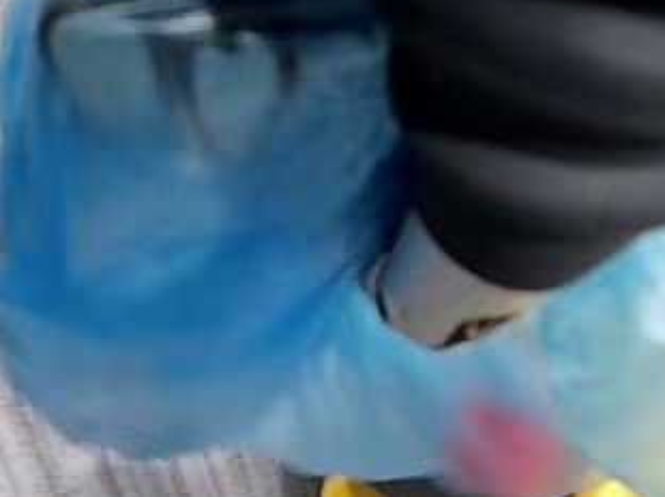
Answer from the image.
Operator: What's the distance to the surface at [312, 95] from the camera position? A rough figure will do.
Robot: The depth of the surface at [312, 95] is 8 cm.
Operator: Checking: how far is the surface at [288, 82] from the surface at [400, 318]? A rough figure will do.
Robot: The actual distance between the surface at [288, 82] and the surface at [400, 318] is close to 4 cm.
Operator: Judging from the image, how far is the surface at [71, 483] from the surface at [408, 367]? A rough figure will do.
Robot: The distance from the surface at [71, 483] to the surface at [408, 367] is 54 cm.
Operator: What's the distance from my viewpoint to the surface at [408, 367]? A rough figure will do.
Robot: The surface at [408, 367] lies at roughly 11 cm from the camera.
Operator: Estimate the distance that separates the surface at [31, 155] and the surface at [312, 95]. A rough figure will do.
Robot: The distance separating the surface at [31, 155] and the surface at [312, 95] is roughly 4 cm.
